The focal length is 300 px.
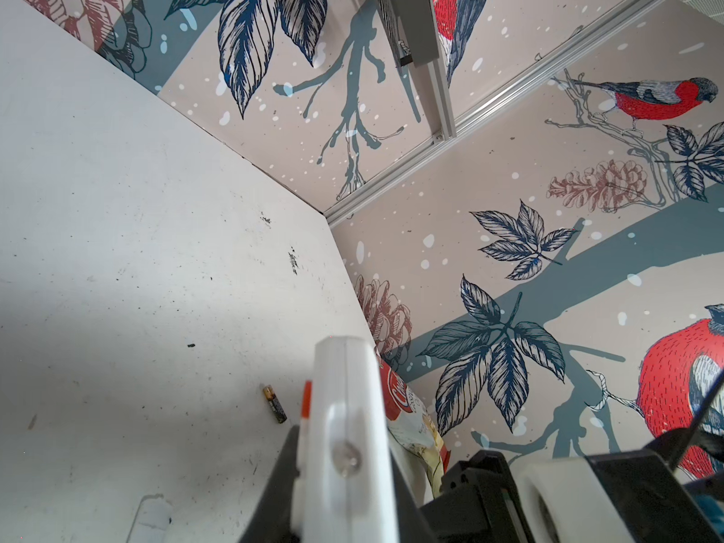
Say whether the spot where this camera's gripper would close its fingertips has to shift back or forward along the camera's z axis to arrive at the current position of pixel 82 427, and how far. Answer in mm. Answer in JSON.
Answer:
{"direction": "forward", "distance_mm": 96}

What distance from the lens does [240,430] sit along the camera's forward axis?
0.999ft

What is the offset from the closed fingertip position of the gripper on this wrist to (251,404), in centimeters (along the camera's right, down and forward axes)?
(-11.4, 8.8, 23.7)

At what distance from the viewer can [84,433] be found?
190 millimetres

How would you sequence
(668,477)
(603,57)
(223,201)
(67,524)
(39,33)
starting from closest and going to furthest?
(668,477) < (67,524) < (39,33) < (223,201) < (603,57)

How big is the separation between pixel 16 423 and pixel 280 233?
1.515ft

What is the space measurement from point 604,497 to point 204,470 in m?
0.27

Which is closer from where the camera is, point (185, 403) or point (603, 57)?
point (185, 403)

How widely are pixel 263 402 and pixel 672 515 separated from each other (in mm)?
329

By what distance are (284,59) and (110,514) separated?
604 mm

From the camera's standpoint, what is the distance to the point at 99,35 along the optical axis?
37.2 cm

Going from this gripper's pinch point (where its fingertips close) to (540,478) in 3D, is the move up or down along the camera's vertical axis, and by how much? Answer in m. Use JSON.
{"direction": "down", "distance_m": 0.023}

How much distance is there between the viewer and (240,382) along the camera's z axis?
332mm

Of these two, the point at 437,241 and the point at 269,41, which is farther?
the point at 437,241

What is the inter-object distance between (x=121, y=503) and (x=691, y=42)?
1.15 m

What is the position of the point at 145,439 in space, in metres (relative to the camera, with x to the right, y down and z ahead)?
(-0.166, 0.120, 0.222)

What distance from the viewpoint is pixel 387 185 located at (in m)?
0.92

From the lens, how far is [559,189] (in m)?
0.74

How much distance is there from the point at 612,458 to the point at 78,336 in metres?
0.32

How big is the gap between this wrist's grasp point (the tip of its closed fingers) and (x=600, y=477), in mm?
99

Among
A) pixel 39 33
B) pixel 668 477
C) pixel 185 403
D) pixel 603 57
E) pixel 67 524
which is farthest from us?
pixel 603 57

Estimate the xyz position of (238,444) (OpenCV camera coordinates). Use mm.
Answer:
(-123, 159, 295)

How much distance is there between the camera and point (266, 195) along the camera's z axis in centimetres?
61.6

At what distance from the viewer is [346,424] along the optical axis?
65mm

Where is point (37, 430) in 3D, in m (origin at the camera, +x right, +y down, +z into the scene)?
(-0.198, 0.091, 0.170)

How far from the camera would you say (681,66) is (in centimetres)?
69.7
